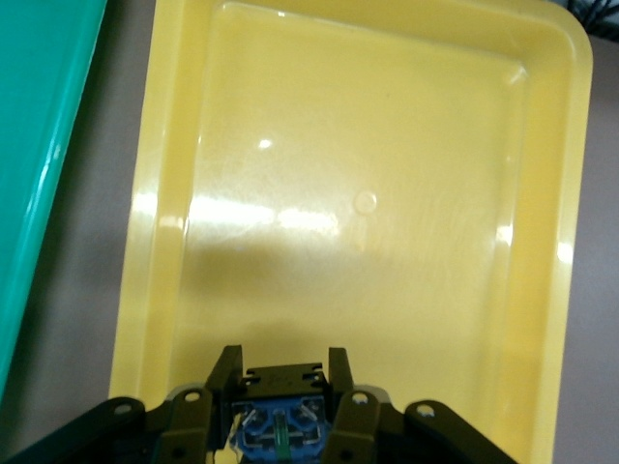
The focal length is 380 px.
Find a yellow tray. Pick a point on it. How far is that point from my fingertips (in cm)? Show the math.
Where the fingertips would meet: pixel (287, 369), depth ≈ 16.4 cm
Yellow tray: pixel (358, 171), depth ≈ 24.1 cm
Ahead = object depth − fingertip depth = 24.1 − 16.4 = 7.7 cm
Right of the fingertips ≈ 4.1 cm
Down from the fingertips ≈ -10.0 cm
Distance = √(ahead² + right² + down²) = √(7.7² + 4.1² + (-10.0)²) = 13.3 cm
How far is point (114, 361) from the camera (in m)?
0.189
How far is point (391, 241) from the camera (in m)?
0.245
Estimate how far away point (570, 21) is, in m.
0.231
